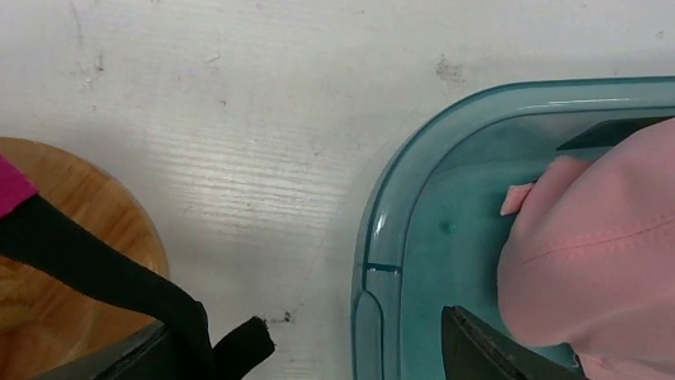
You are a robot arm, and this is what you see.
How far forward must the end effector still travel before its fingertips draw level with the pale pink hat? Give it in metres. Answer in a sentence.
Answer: In the gripper's forward direction, the gap from the tips to the pale pink hat measures 0.05 m.
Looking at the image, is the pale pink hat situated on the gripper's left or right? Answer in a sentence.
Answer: To reach the pale pink hat, the hand has to go right.
